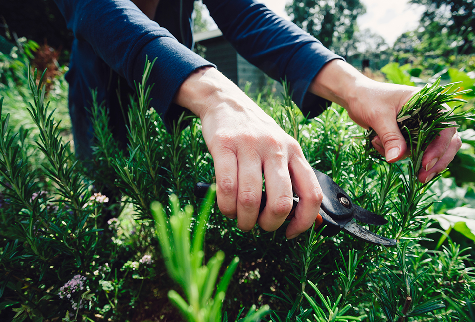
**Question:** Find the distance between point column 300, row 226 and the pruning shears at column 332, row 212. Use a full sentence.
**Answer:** The real-world distance between point column 300, row 226 and the pruning shears at column 332, row 212 is approximately 4.3 cm.

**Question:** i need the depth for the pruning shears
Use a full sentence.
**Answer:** The range from the camera to the pruning shears is 24.9 cm.

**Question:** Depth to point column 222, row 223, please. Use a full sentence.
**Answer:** The distance between the camera and point column 222, row 223 comes out to 30.2 cm.

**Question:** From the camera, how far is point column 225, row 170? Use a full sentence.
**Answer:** The distance from the camera to point column 225, row 170 is 22.2 cm.

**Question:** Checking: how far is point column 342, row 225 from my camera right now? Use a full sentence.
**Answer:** Point column 342, row 225 has a depth from the camera of 24.3 cm.

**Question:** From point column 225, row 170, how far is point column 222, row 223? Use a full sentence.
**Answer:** The straight-line distance between point column 225, row 170 and point column 222, row 223 is 10.2 cm.

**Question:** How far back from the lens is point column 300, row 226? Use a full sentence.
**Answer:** Point column 300, row 226 has a depth from the camera of 22.7 cm.

